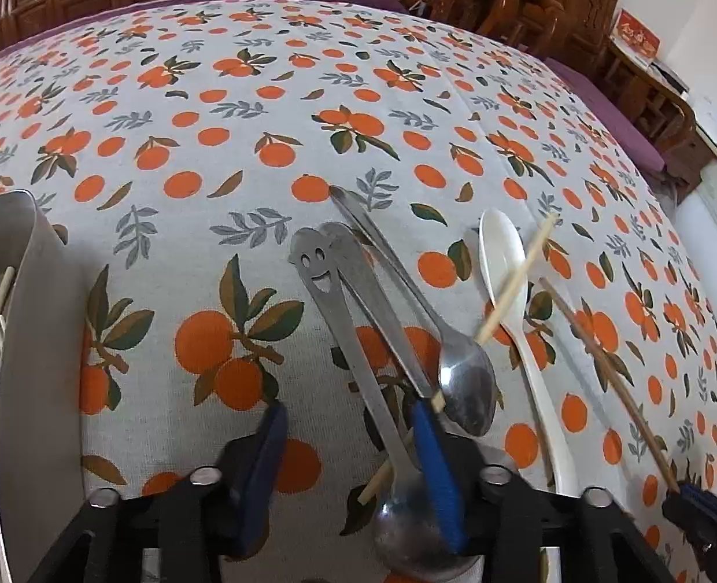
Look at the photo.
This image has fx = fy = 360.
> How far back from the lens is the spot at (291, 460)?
12 cm
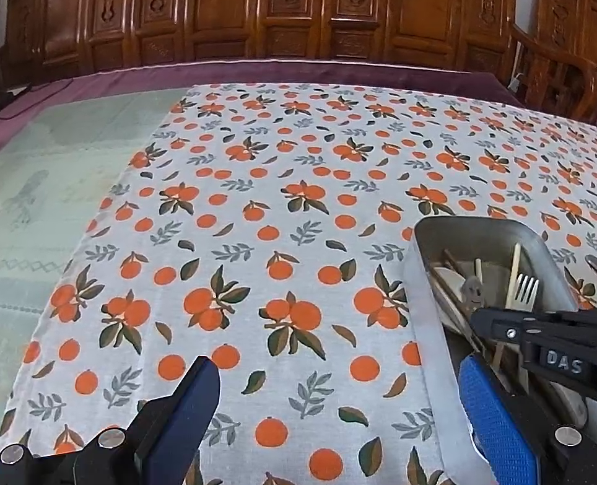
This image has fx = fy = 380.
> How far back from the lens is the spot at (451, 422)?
19 cm
